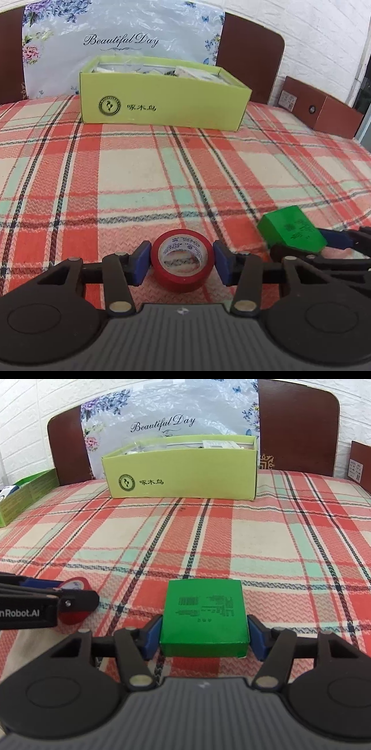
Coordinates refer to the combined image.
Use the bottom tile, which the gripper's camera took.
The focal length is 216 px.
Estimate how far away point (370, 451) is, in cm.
32.2
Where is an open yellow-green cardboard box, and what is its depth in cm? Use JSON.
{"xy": [183, 477], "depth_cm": 33.1}
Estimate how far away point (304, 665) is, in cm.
12.0
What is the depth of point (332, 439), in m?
0.40
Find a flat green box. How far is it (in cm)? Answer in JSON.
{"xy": [204, 619], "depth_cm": 12.9}
